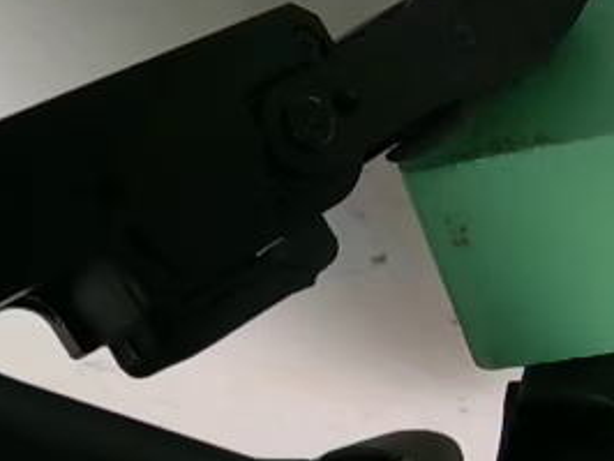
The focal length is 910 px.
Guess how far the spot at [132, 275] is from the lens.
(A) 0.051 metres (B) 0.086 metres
(B) 0.086 metres
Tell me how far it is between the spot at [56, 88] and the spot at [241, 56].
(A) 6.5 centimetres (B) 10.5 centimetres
(B) 10.5 centimetres
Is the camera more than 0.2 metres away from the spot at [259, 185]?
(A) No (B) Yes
(A) No
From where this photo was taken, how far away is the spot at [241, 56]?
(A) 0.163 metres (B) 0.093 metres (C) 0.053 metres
(B) 0.093 metres
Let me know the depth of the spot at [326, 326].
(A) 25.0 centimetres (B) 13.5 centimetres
(A) 25.0 centimetres
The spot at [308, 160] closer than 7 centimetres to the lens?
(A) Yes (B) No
(B) No
